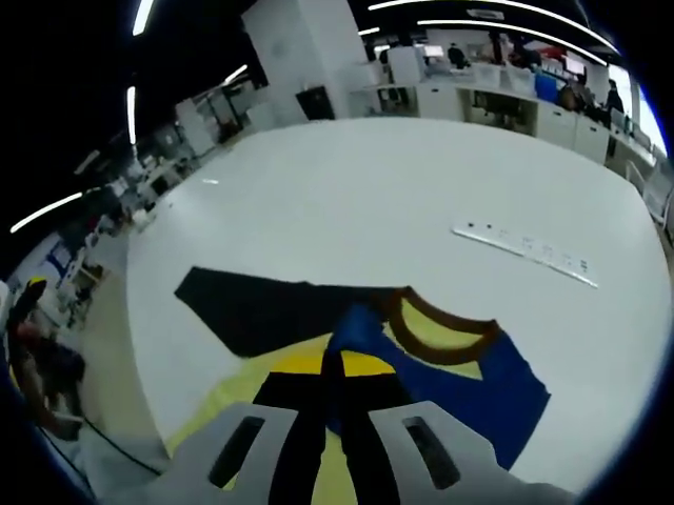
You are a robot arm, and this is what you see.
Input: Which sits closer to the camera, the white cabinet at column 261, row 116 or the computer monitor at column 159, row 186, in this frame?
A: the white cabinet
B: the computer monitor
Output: A
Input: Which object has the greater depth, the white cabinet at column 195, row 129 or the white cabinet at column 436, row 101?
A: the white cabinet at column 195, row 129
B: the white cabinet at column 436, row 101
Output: A
